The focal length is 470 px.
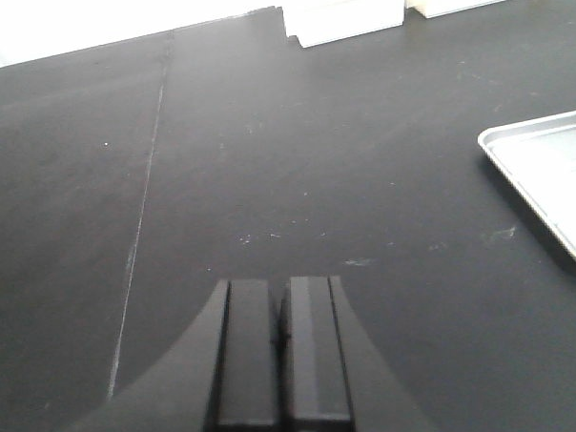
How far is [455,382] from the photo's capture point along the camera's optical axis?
0.233 meters

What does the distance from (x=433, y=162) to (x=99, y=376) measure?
26.9cm

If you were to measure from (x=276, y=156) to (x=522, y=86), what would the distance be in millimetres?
227

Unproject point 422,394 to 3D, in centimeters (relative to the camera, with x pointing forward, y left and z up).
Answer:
(23.1, -6.4, -8.4)

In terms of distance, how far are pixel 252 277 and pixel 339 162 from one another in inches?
5.13

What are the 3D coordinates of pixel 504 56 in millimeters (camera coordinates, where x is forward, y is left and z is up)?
(468, -215, 159)

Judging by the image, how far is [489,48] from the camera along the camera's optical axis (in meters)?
0.489

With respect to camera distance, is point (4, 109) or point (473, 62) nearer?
point (473, 62)

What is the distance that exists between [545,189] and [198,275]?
0.234 m

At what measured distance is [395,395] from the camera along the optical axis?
0.075 meters

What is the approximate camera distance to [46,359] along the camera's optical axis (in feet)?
0.936

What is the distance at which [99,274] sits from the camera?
1.097 feet

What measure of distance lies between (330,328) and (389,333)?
0.177 m

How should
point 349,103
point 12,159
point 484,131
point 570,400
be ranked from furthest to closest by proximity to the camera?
point 12,159 > point 349,103 > point 484,131 > point 570,400

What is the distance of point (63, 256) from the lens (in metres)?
0.356

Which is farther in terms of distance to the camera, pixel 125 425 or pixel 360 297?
pixel 360 297

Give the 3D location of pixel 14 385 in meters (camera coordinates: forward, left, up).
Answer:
(0.275, 0.157, -0.097)

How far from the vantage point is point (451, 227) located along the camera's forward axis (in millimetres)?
307

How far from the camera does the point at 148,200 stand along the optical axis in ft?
1.284

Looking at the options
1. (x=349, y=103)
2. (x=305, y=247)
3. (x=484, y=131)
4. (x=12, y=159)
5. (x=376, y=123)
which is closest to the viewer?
(x=305, y=247)

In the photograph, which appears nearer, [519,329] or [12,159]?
[519,329]

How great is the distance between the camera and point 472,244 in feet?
0.964

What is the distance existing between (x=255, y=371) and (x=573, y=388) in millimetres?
198
